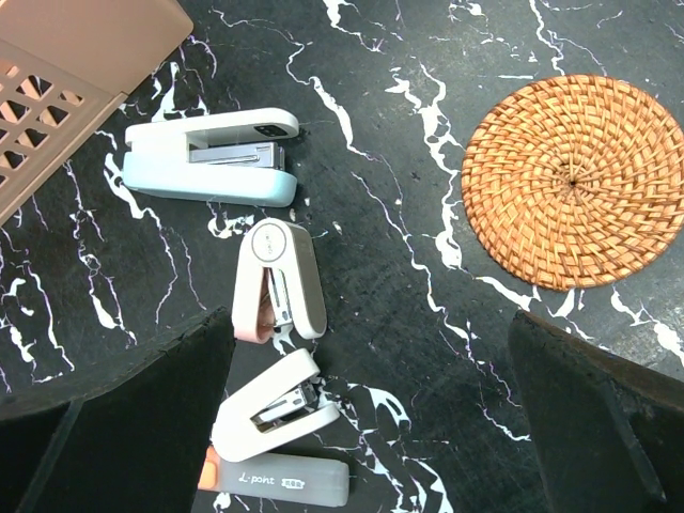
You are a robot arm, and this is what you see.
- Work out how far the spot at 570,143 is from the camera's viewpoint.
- Relative to the camera, the spot at 570,143 sits at a depth of 21.9 cm.
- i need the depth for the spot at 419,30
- The depth of the spot at 419,30 is 25.3 cm.
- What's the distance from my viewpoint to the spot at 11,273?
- The z-distance from the camera to the spot at 11,273 is 33.6 cm.
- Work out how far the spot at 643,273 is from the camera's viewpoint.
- The photo places the spot at 643,273 at a depth of 20.8 cm.
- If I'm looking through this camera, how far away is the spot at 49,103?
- The camera sees the spot at 49,103 at a depth of 28.8 cm.
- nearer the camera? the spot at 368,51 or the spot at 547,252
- When the spot at 368,51 and the spot at 547,252 are compared by distance to the camera, the closer is the spot at 547,252.
